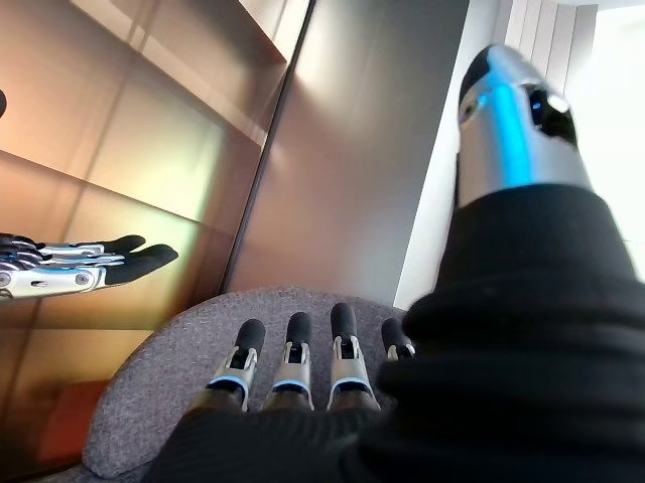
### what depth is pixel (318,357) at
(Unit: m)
0.774

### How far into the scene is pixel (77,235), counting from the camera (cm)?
89.2

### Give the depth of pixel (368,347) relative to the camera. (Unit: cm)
76.4

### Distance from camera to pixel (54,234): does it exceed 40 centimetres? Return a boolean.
true

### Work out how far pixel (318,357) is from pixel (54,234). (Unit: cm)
79.7

